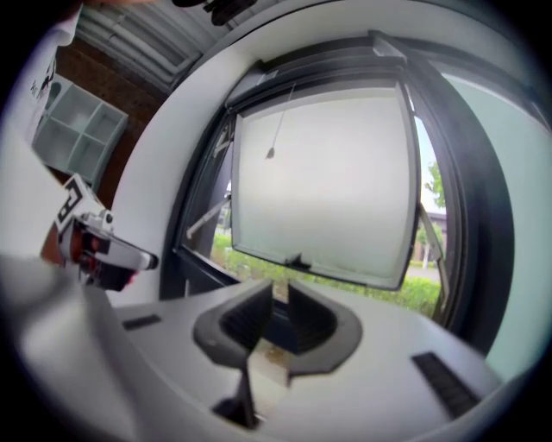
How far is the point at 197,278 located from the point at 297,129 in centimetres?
67.7

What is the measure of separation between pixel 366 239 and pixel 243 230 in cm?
59.4

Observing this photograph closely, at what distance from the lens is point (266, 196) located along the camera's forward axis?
2.011ft

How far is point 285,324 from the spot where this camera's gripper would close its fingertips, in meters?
0.163

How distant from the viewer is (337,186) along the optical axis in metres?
0.450

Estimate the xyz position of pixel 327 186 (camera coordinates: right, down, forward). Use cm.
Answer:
(18.3, -11.7, 46.9)

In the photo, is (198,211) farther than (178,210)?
Yes

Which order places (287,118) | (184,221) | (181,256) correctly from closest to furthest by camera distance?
1. (181,256)
2. (184,221)
3. (287,118)

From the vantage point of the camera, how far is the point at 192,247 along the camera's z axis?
1.788 feet

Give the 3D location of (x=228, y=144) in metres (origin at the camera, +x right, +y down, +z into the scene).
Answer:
(-0.274, -0.390, 0.623)

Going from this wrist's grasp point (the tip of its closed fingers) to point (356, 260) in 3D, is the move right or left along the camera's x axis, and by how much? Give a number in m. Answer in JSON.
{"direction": "right", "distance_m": 0.298}

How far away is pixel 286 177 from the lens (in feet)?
1.807

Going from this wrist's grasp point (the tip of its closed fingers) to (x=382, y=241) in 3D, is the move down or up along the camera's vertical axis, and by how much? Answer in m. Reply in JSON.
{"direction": "down", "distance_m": 0.032}

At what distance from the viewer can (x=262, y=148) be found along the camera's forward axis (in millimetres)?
600

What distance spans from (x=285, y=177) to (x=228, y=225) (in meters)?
0.440

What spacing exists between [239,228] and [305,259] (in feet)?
1.361

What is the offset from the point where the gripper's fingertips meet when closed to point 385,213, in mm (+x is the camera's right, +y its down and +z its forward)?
(373, -64, 266)

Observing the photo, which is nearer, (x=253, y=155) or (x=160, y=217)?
(x=160, y=217)

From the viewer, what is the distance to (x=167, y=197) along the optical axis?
455 millimetres

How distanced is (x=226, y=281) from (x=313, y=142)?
22.17 inches

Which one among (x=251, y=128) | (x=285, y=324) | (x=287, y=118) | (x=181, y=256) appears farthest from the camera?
(x=251, y=128)

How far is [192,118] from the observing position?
474 mm

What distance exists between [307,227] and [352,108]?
515mm

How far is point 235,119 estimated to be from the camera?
600 mm

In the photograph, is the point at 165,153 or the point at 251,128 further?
the point at 251,128

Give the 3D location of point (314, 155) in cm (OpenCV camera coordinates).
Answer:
(14.1, -24.4, 48.1)

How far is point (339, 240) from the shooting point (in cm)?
46.3
